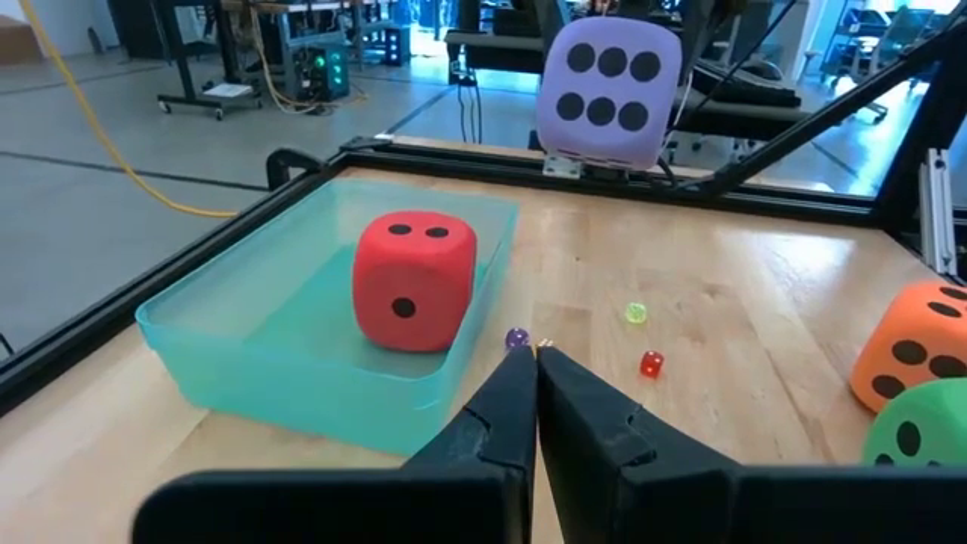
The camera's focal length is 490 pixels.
- Seen from the camera, to align the gripper with the red die at pixel (414,263), should I move the red die at pixel (414,263) right or left?
= right
- If the green die at pixel (917,431) were pushed to the left in the image, would it end up nearer the photo's centre?
= yes
- Approaching the purple die at pixel (612,67) to sweep it over to the green die at pixel (917,431): come at it from the left or right, in camera terms?
= left
- Which image half, left or right, should the arm drop a lid in so it is on the other side from the part of the teal tray at pixel (250,330)?
= right
- Looking from the camera, where would a wedge on the purple die at pixel (612,67) stop it from drifting sideways into the red die at pixel (414,263), right or left?
= left
